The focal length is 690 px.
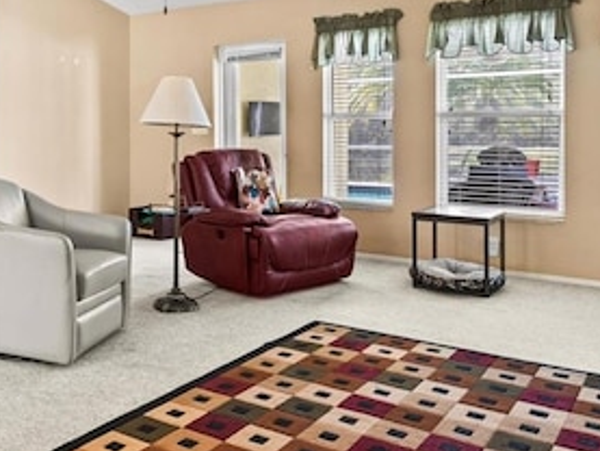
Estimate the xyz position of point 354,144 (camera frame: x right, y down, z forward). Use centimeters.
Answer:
(46, -74, 638)

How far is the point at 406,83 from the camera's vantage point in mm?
6056

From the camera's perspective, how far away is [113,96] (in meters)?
7.32

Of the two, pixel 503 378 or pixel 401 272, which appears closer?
pixel 503 378

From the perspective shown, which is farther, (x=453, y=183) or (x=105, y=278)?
(x=453, y=183)

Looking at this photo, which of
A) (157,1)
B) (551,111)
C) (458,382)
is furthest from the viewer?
(157,1)

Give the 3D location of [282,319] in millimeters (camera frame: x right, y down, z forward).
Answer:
(-125, 545, 4231)

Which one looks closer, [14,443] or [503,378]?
[14,443]

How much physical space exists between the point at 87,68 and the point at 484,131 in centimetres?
387

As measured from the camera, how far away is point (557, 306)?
4.86 meters

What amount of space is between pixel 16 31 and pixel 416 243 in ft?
13.1

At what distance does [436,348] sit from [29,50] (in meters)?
4.55

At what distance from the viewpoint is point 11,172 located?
5996 mm

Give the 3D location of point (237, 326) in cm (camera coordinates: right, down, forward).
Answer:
(-37, 57, 404)

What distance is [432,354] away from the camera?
12.1 ft

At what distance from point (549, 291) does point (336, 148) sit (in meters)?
2.11

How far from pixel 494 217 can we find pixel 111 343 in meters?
2.94

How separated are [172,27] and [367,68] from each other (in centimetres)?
223

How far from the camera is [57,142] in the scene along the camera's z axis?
21.5 ft

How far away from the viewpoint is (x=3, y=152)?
5865mm

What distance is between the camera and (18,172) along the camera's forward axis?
19.9 ft

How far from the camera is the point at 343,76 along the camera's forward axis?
20.9ft

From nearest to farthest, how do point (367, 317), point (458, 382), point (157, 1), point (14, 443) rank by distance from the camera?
point (14, 443)
point (458, 382)
point (367, 317)
point (157, 1)
